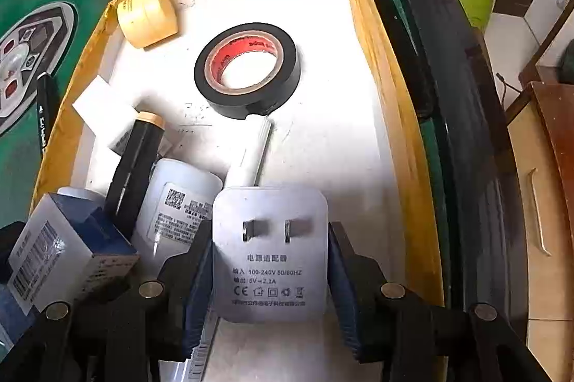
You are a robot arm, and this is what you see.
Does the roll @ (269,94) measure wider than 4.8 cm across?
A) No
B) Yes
B
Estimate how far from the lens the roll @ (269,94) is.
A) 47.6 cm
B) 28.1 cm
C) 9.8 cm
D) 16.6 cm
D
